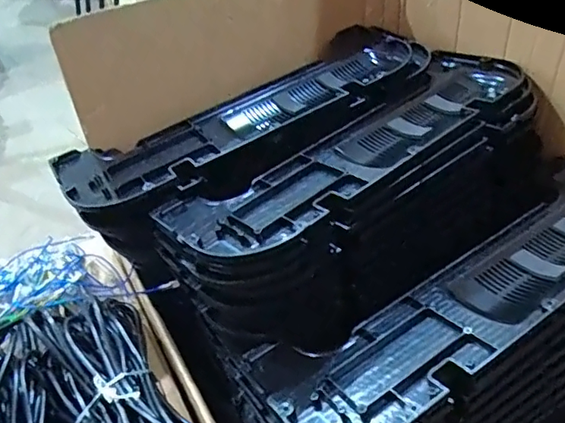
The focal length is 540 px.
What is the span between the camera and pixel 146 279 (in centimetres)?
66.0

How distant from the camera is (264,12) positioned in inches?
29.06

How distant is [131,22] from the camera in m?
0.636

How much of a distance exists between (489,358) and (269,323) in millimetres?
201

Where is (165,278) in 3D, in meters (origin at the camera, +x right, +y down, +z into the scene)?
(-0.139, 0.080, 0.646)

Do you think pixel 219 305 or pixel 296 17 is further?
pixel 296 17

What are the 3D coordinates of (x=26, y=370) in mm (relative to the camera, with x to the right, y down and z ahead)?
(-266, 165, 562)

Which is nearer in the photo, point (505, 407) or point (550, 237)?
point (505, 407)

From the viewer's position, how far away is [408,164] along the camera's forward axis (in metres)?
0.553

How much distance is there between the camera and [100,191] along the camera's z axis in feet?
2.019

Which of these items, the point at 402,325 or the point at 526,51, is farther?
the point at 526,51

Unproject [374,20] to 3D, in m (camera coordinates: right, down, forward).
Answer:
(0.138, -0.286, 0.806)

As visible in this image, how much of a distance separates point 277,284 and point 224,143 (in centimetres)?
19.7

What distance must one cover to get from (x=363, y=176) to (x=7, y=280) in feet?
1.530

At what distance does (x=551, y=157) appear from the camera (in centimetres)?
68.5

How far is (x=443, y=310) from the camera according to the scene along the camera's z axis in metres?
0.504

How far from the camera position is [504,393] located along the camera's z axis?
48.0 centimetres

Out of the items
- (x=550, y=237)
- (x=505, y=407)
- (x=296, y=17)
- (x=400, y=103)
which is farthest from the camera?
(x=296, y=17)

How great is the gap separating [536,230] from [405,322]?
19.5 centimetres

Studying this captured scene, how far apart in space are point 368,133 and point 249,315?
0.861 ft

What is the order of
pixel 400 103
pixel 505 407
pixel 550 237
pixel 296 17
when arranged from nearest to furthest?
1. pixel 505 407
2. pixel 550 237
3. pixel 400 103
4. pixel 296 17

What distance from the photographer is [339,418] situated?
0.438 metres

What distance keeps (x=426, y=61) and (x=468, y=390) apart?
0.443 m
